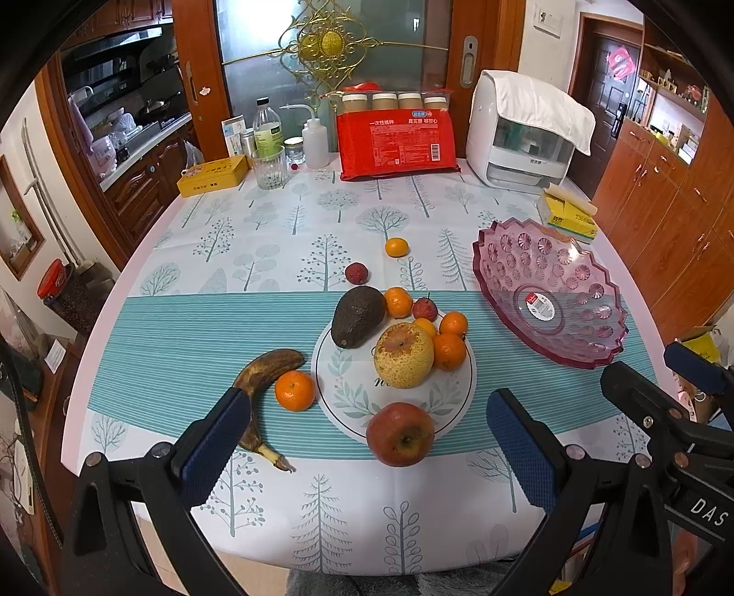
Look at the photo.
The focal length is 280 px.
Question: If paper is unrolled rightward across the image from beyond both, which of the yellow pear or the blackened banana vanishes under it second?
Answer: the yellow pear

Question: Suppose the image were accidentally flipped horizontally. Would the kumquat then show up to the right or left of the blackened banana?
Answer: left

